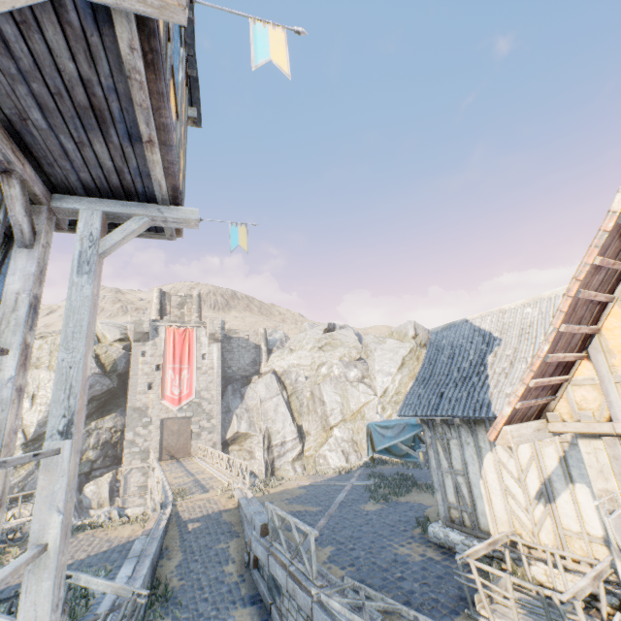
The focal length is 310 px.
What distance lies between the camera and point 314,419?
3425 centimetres

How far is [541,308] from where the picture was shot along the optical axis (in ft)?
28.1

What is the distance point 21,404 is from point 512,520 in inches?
381

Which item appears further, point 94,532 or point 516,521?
point 94,532

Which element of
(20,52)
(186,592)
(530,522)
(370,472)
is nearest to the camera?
(20,52)

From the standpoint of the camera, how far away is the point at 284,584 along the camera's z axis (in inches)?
309

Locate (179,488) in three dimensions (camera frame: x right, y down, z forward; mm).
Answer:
(-7270, 9919, 17297)

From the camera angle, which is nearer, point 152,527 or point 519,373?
point 519,373

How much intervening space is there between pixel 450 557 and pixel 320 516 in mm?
5107

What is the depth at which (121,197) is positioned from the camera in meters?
4.24

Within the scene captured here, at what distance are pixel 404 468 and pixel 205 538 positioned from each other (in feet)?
37.6

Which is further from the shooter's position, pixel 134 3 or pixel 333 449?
pixel 333 449

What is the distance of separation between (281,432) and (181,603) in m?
25.7

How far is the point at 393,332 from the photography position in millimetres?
38031

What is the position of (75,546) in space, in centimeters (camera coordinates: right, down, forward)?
(-826, 829, 1090)

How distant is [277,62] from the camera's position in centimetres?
226

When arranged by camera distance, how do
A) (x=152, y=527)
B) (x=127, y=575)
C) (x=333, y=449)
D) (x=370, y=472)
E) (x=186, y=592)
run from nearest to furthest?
(x=127, y=575)
(x=186, y=592)
(x=152, y=527)
(x=370, y=472)
(x=333, y=449)

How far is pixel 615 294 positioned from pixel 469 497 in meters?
6.73

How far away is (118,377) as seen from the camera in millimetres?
32750

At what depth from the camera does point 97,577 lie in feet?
17.8

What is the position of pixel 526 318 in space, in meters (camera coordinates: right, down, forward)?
(6.09, 0.23, 8.76)

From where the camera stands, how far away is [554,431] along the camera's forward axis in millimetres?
4461

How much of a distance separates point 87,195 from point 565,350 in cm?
659
